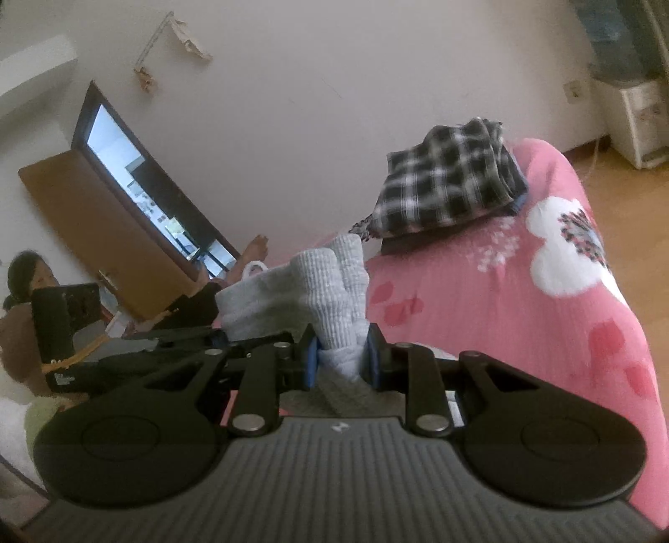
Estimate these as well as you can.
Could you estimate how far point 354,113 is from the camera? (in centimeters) Estimated at 125.8 cm.
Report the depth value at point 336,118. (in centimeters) Roughly 129.2 cm.
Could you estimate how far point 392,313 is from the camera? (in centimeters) Close to 46.5 cm.
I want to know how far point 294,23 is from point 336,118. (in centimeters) Close to 48.2 cm.
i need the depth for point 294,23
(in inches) 40.2 in, roughly.
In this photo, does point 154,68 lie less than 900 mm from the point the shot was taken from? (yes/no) no
